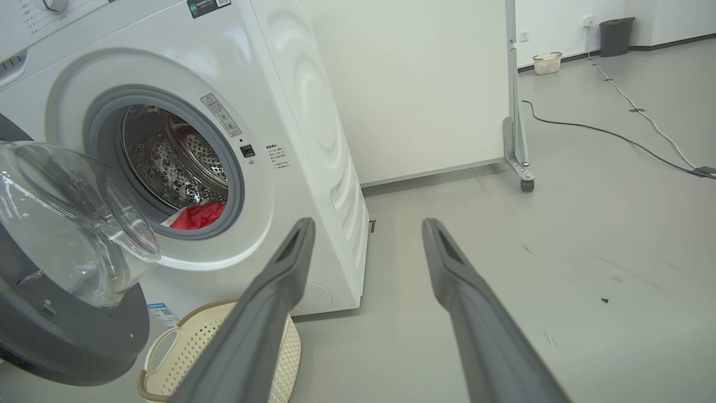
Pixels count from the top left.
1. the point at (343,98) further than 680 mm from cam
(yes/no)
Yes
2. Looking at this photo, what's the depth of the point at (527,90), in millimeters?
2072 mm or so.
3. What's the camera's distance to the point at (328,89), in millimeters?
About 786 mm.
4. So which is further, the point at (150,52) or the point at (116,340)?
The point at (150,52) is further away.
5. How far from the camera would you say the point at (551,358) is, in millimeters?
Looks like 519 mm.
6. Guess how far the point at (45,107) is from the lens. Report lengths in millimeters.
I'd say 497 mm.
